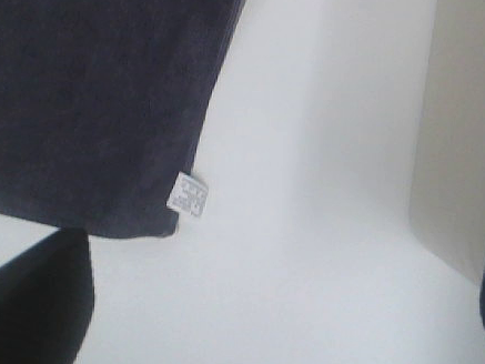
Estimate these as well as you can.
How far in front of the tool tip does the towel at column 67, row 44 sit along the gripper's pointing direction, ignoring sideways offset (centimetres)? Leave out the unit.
27.1
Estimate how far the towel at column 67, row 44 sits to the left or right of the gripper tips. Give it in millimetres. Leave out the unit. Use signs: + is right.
-142
